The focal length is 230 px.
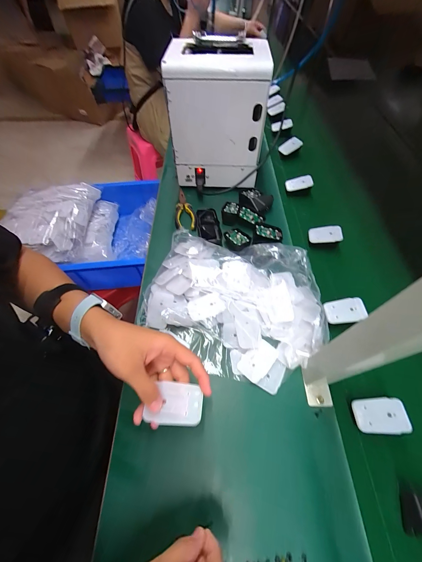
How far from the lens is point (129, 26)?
960 mm

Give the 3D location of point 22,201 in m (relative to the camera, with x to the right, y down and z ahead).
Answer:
(-0.557, -0.234, 0.685)

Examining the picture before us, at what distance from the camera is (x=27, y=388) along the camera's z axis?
0.440 meters

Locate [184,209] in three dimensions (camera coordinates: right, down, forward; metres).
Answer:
(-0.069, -0.187, 0.607)

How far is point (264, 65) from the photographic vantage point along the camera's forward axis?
0.435m

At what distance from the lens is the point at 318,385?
38.4cm

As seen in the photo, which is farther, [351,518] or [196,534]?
[351,518]

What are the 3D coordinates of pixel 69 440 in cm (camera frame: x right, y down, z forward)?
(-25.3, 28.5, 41.6)

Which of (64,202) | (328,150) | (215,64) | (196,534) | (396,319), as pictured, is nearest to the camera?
(396,319)

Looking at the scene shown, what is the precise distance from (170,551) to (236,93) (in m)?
0.682

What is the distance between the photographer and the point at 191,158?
23.19 inches

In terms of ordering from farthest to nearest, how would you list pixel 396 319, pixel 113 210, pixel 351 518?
pixel 113 210 > pixel 351 518 > pixel 396 319

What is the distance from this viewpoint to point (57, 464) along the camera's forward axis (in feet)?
1.270

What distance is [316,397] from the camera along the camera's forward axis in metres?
0.377

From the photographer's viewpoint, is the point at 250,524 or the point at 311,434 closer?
the point at 250,524

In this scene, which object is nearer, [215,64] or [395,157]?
[215,64]

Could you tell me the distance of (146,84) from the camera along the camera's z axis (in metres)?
1.067

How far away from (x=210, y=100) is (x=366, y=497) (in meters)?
0.718

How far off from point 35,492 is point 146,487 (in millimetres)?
181

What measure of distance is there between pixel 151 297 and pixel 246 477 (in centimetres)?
33.2

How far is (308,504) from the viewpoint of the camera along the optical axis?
0.312m

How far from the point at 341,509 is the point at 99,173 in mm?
2454

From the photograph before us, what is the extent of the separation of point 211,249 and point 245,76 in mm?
334
